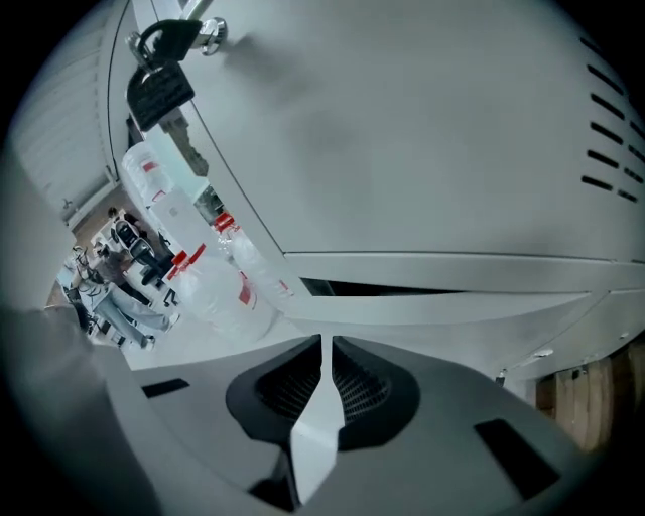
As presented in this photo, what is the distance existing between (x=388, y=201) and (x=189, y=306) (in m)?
0.762

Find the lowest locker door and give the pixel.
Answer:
(455, 308)

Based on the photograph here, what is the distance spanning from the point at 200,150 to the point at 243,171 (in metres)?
0.046

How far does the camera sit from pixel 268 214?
103 millimetres

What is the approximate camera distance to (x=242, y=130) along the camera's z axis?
6.3 centimetres

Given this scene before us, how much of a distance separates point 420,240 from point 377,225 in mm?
24

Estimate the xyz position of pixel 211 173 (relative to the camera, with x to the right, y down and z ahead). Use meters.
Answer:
(-0.087, -0.066, 0.093)

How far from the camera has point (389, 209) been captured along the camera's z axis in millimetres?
67

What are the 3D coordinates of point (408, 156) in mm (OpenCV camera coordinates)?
(33, -40, 48)

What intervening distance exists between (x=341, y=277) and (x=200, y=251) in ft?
2.030

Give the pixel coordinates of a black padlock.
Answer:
(162, 87)

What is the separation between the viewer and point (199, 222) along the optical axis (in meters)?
1.020

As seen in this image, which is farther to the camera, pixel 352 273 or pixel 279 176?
pixel 352 273

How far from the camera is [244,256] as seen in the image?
0.520 metres

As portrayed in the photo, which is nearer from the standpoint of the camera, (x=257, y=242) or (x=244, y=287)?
(x=257, y=242)

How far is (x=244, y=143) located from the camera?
6.9cm

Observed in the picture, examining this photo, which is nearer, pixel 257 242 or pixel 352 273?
pixel 352 273

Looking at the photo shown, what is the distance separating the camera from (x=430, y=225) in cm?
6.2

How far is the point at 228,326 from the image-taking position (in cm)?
59.3
